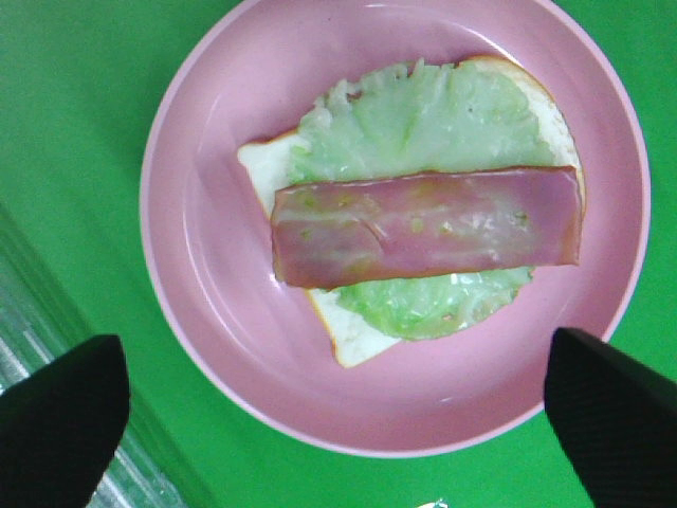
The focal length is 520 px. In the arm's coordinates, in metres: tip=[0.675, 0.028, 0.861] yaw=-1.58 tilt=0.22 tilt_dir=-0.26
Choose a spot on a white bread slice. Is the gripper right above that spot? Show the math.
White bread slice: at (358, 343)
Spot straight below the gripper: (319, 274)
Gap right in the image ≈ 0.018 m
Gap up in the image ≈ -0.033 m
Image right, in the arm's axes = (cos(yaw), sin(yaw)) = (cos(-1.58), sin(-1.58)) = (-0.009, -1.000)
Image up, in the arm's axes = (-sin(yaw), cos(yaw)) = (1.000, -0.009)
Move = gap right × image right + gap up × image up = 0.018 × (-0.009, -1.000) + (-0.033) × (1.000, -0.009) = (-0.033, -0.018) m
New position = tip + move = (0.675, 0.028) + (-0.033, -0.018) = (0.642, 0.010) m
Distance to move = √((-0.033)² + (-0.018)²) = 0.038 m
Lined up (within 0.02 m)? 0.038 ≥ 0.02, so no
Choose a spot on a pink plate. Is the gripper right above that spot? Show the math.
Pink plate: at (447, 394)
Spot straight below the gripper: (319, 274)
Gap right in the image ≈ 0.062 m
Gap up in the image ≈ -0.060 m
Image right, in the arm's axes = (cos(yaw), sin(yaw)) = (cos(-1.58), sin(-1.58)) = (-0.009, -1.000)
Image up, in the arm's axes = (-sin(yaw), cos(yaw)) = (1.000, -0.009)
Move = gap right × image right + gap up × image up = 0.062 × (-0.009, -1.000) + (-0.060) × (1.000, -0.009) = (-0.061, -0.061) m
New position = tip + move = (0.675, 0.028) + (-0.061, -0.061) = (0.614, -0.033) m
Distance to move = √((-0.061)² + (-0.061)²) = 0.086 m
Lined up (within 0.02 m)? 0.086 ≥ 0.02, so no
